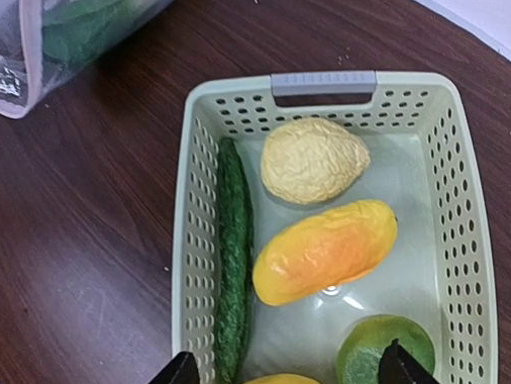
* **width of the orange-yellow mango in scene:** 2 inches.
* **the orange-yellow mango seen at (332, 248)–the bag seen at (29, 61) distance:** 10 inches.
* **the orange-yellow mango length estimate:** 4 inches.
